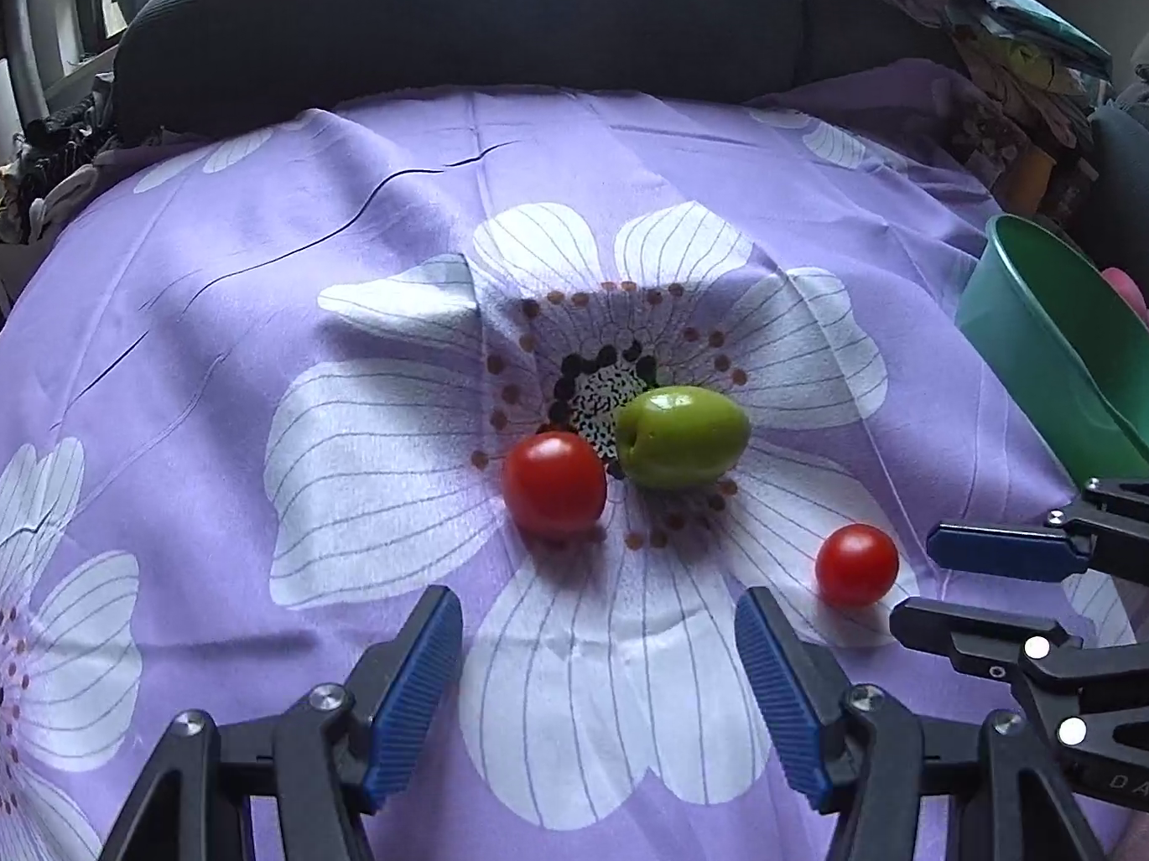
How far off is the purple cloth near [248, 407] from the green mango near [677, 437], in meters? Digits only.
0.140

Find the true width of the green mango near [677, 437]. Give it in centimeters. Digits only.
4.3

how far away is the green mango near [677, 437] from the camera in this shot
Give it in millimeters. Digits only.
152

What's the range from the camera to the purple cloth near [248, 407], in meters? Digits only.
0.139

